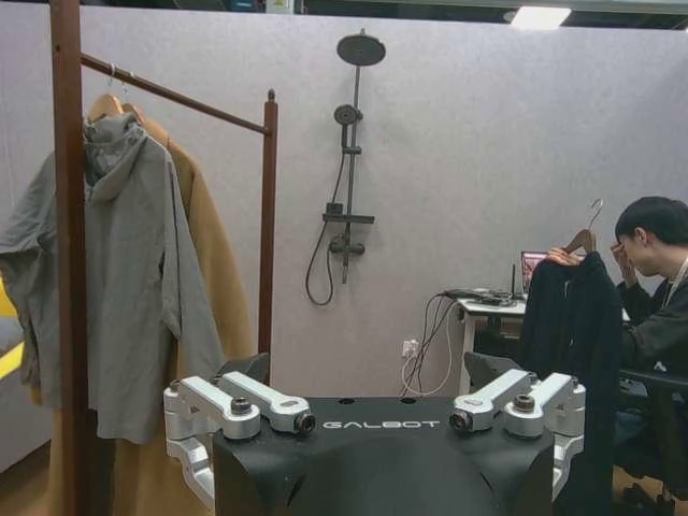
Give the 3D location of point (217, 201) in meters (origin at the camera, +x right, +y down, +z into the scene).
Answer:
(-0.713, -0.345, 2.355)

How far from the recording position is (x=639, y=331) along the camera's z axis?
120.0cm

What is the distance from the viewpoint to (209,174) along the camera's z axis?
234.4cm

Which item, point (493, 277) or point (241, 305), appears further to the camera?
point (493, 277)

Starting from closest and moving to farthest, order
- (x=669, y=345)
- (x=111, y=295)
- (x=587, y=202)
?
1. (x=111, y=295)
2. (x=669, y=345)
3. (x=587, y=202)

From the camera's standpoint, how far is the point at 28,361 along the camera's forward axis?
1010 mm

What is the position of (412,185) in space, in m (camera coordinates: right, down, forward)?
(0.366, -0.431, 2.336)

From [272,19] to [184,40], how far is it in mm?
501

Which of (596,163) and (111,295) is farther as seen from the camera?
(596,163)

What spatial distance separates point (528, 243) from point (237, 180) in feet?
5.448

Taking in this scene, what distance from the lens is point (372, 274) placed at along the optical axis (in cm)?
239.4

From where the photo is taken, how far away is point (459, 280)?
2.375 meters

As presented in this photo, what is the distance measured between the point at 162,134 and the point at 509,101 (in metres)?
1.948

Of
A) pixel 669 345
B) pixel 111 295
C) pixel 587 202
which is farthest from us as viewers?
pixel 587 202

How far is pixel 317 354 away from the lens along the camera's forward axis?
2.452 meters

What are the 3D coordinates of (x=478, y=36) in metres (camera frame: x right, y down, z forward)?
(0.710, -1.214, 2.240)

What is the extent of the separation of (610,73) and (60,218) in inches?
101.66

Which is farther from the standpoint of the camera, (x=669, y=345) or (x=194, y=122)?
(x=194, y=122)

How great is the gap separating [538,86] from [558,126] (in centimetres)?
24.0

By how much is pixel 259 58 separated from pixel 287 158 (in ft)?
1.840

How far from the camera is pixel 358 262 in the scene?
7.844ft

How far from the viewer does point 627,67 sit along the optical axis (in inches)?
87.42

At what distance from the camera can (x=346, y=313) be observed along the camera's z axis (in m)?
2.422
